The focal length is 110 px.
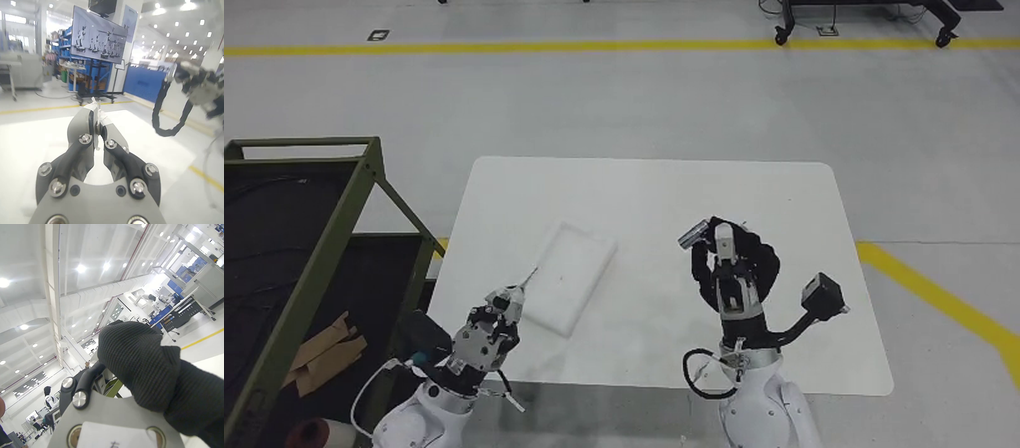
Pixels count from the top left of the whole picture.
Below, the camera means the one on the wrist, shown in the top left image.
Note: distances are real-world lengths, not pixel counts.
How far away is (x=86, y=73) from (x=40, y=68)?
1.335m

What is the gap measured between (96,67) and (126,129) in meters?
2.465

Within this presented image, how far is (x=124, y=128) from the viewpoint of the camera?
720 mm

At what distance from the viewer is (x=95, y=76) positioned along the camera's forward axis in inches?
119.56

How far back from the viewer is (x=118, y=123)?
0.761 m

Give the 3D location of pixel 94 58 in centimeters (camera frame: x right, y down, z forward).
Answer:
(-39.3, -121.3, 244.6)

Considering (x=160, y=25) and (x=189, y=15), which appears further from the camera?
(x=160, y=25)

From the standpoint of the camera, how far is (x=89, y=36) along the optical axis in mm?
2223

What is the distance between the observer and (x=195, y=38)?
4190 mm

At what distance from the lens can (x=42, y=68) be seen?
2895mm

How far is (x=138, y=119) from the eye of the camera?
89.5cm

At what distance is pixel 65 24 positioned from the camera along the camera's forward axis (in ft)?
14.844

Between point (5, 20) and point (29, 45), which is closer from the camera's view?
point (5, 20)

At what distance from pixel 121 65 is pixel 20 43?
2.924 meters

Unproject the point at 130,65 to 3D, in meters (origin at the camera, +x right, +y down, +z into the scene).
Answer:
(0.610, -1.555, 3.785)

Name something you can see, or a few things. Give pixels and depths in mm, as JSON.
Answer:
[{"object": "white-taped key", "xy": [98, 118], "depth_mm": 124}]

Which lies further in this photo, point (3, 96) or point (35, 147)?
point (3, 96)

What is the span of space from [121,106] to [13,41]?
344.3cm
